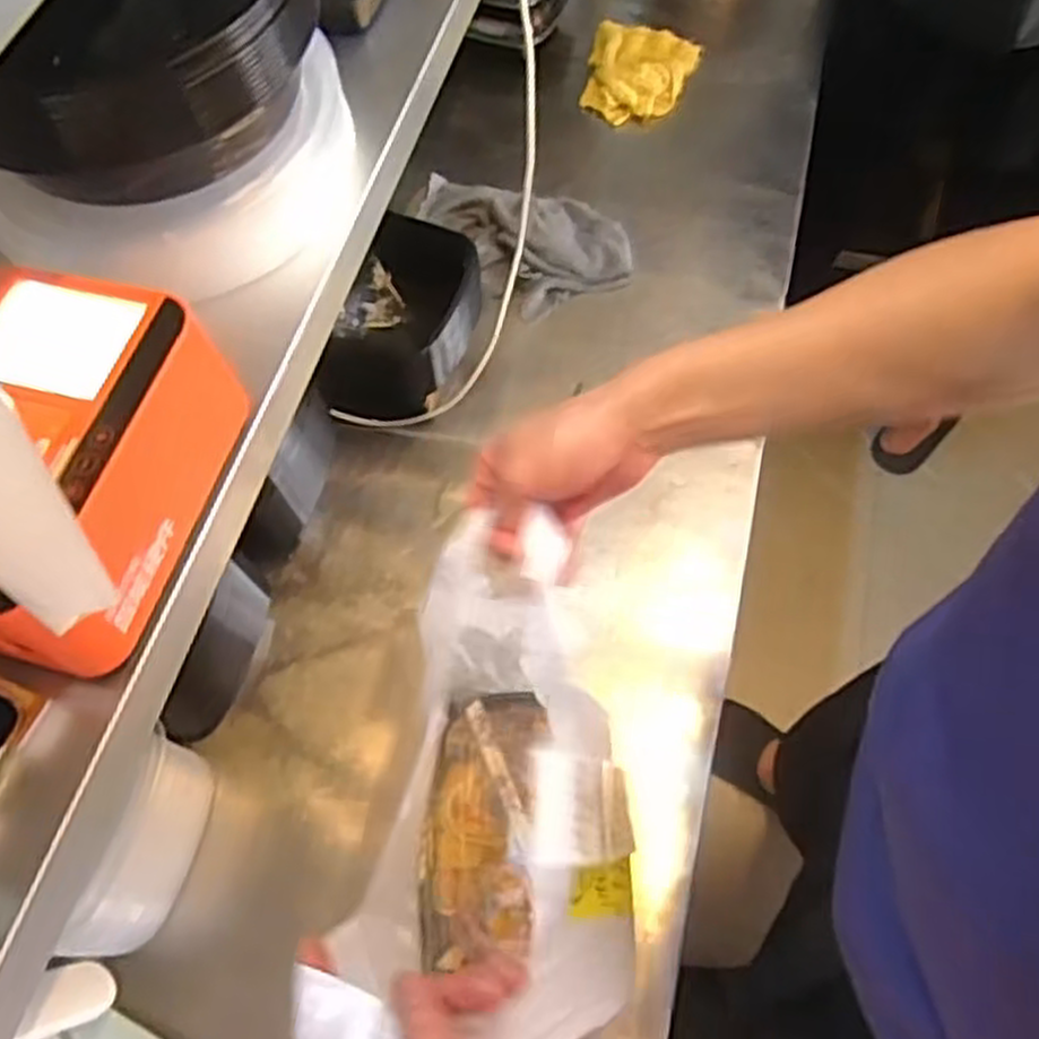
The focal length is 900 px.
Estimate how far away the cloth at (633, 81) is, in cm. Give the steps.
Edges: (590, 51), (694, 75)
True size ≈ 11.9 cm
Size in the image = √((694 − 590)² + (75 − 51)²) = 107 px
Distance = focal length × true size ÷ size in the image = 900 × 11.9 ÷ 107 = 100.1 cm
